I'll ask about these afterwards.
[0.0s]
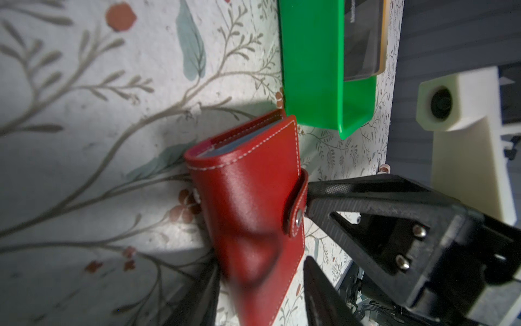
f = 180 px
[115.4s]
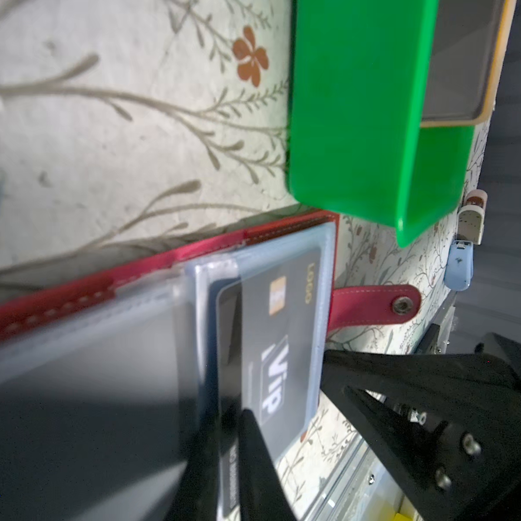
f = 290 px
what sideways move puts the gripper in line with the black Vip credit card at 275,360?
1.8 cm right

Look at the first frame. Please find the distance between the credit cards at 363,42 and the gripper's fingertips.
13.7 cm

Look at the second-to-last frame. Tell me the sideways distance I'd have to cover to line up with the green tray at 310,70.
3.0 cm right

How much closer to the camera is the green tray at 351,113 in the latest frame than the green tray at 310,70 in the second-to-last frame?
2.7 cm

